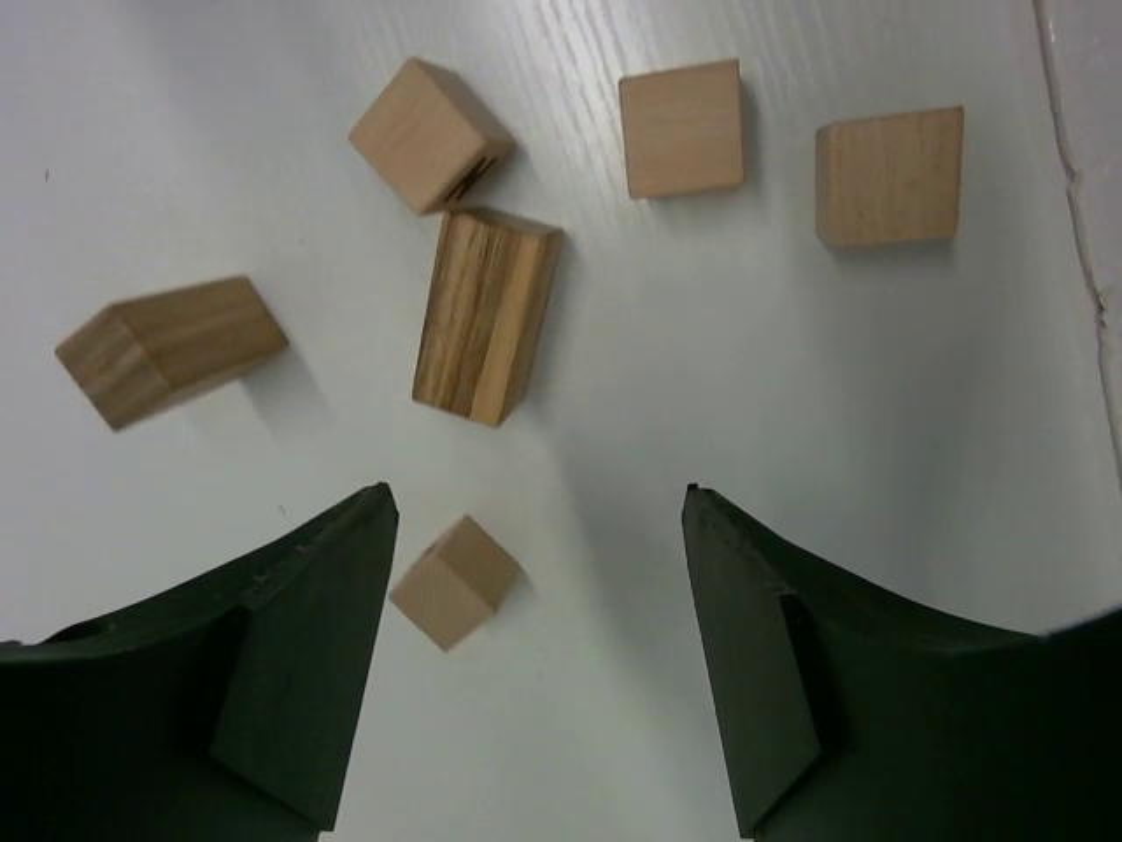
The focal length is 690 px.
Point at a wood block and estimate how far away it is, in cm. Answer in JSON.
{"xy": [149, 351], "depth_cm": 19.5}
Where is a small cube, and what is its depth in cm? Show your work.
Location: (458, 586)
Edge pixels: (416, 625), (498, 543)
Span in the image = √((498 - 416)² + (625 - 543)²) = 116 px
Physical span ≈ 4.1 cm
Depth = focal length · physical span / span in the image = 690 · 4.1 / 116 = 24.4 cm
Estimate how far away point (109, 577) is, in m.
0.314
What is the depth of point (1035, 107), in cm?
17.6
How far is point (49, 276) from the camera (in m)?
0.264
